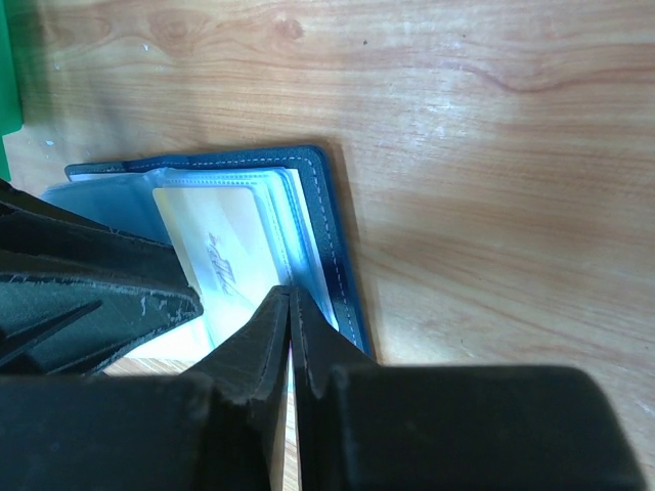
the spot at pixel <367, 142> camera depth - 12 centimeters
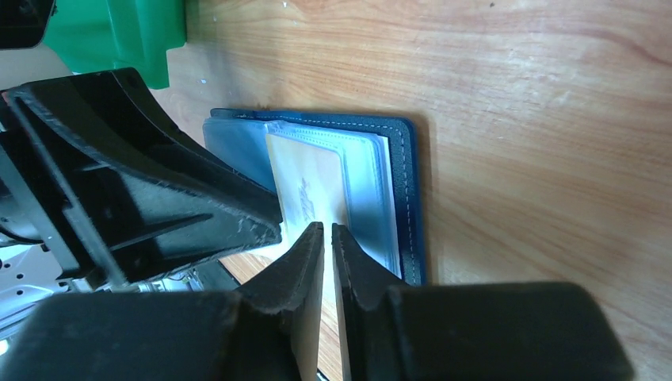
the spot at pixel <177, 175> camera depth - 16 centimeters
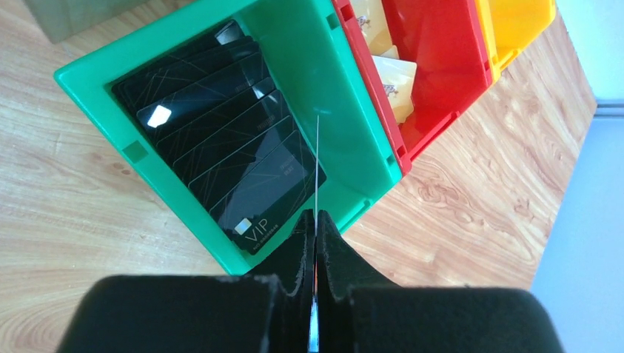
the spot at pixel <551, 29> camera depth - 46 centimeters
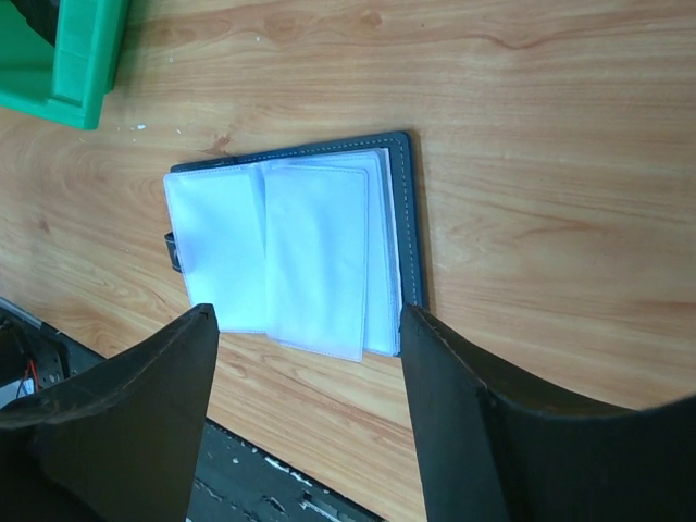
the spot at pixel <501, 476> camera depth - 7 centimeters
